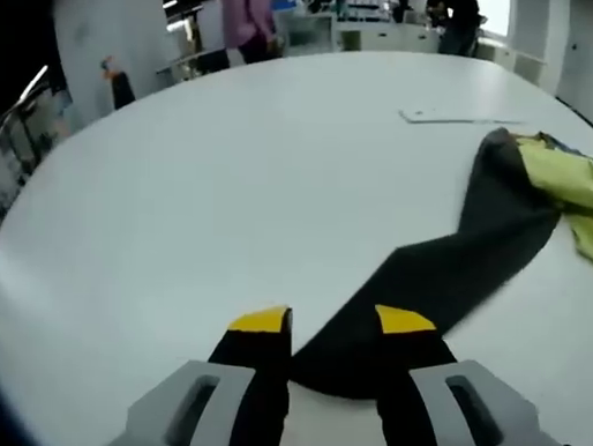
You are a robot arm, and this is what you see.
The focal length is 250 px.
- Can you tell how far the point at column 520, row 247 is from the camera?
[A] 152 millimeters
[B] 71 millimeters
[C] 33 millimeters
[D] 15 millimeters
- A
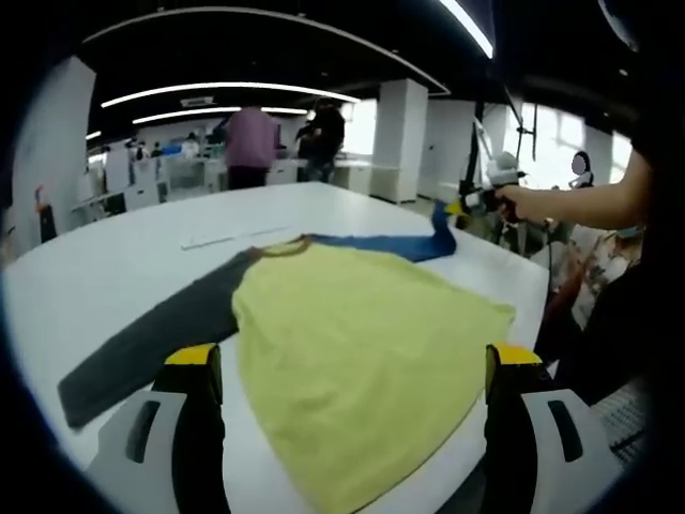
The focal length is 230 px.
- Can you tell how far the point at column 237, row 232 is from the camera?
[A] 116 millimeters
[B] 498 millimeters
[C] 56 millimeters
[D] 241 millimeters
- B
